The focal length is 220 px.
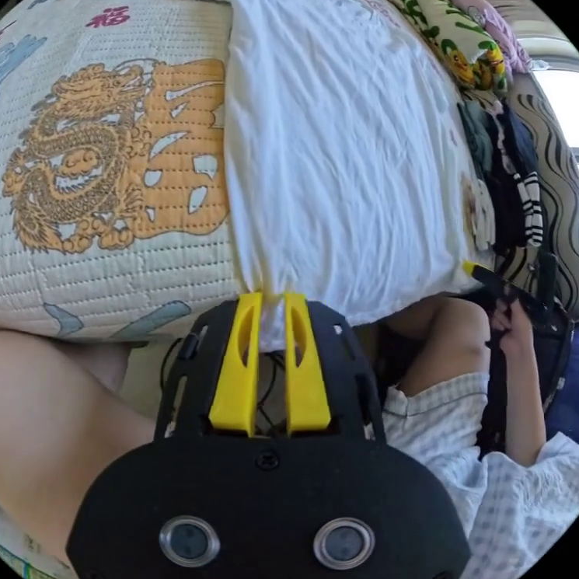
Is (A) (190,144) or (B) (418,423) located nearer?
(A) (190,144)

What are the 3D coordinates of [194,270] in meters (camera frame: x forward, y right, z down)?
(0.137, -0.063, -0.013)

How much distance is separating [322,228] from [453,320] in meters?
0.35

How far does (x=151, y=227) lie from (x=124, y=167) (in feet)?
0.15

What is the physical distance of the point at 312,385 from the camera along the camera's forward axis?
0.07 m

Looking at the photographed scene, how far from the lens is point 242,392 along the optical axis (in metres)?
0.07

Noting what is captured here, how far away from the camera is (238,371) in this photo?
7.5cm

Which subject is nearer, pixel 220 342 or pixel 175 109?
pixel 220 342

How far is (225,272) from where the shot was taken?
0.15m

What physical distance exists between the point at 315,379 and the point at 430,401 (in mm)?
305

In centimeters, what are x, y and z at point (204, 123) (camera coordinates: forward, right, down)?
(12.4, -5.9, -12.1)

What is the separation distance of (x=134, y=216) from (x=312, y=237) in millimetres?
133

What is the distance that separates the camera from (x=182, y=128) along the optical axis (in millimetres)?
119

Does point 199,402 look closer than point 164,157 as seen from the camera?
Yes

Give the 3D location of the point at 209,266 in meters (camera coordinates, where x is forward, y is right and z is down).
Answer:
(0.142, -0.054, -0.015)

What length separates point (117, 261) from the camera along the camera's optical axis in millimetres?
111

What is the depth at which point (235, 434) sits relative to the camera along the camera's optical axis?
0.06 m

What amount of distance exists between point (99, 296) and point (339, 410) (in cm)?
15.4

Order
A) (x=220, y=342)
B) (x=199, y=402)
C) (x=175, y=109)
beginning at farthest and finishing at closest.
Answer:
(x=175, y=109), (x=220, y=342), (x=199, y=402)

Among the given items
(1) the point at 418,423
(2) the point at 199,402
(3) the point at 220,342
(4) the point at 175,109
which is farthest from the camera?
(1) the point at 418,423

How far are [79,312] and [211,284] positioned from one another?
101 millimetres

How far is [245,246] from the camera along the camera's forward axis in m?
0.15

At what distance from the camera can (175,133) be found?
11.7 centimetres
